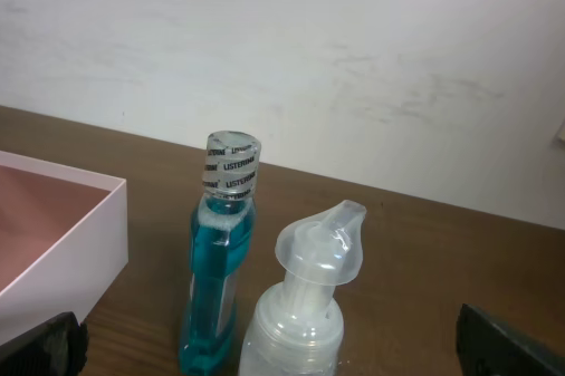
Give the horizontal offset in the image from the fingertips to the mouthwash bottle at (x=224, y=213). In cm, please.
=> About 1.8 centimeters to the left.
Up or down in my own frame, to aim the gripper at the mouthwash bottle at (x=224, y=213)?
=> It's down in the gripper's frame.
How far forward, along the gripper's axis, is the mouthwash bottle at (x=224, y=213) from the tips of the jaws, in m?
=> 0.115 meters forward.
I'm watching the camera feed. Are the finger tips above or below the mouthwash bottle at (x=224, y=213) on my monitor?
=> The finger tips appear below the mouthwash bottle at (x=224, y=213) in the 2D image.
